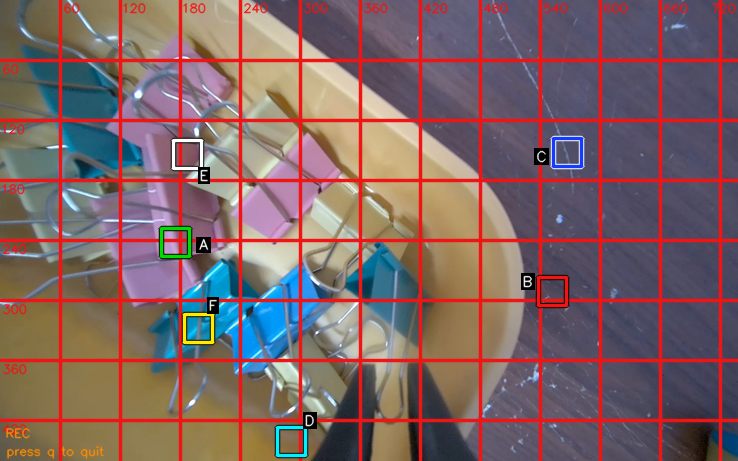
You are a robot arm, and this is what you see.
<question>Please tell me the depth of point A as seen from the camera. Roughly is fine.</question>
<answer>121 millimeters</answer>
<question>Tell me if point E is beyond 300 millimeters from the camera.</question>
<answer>no</answer>
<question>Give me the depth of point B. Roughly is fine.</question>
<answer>165 millimeters</answer>
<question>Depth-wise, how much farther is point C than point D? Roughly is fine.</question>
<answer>31 millimeters</answer>
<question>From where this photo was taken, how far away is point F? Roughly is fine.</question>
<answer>132 millimeters</answer>
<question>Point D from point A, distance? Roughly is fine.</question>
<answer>111 millimeters</answer>
